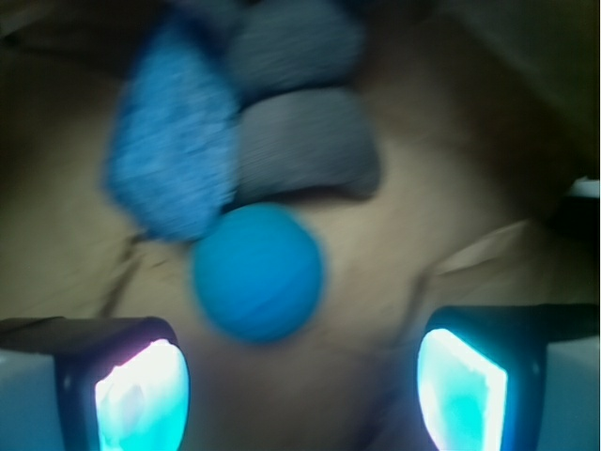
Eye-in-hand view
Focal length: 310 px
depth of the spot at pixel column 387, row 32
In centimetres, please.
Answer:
9.3 centimetres
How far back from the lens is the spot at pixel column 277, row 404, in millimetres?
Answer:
108 millimetres
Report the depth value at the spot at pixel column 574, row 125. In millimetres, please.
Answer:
71 millimetres
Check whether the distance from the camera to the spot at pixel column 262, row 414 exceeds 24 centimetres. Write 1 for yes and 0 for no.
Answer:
0
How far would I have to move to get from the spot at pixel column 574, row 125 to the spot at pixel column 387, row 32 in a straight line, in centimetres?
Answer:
5.9 centimetres
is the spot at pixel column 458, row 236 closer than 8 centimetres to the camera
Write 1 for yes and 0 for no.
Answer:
0
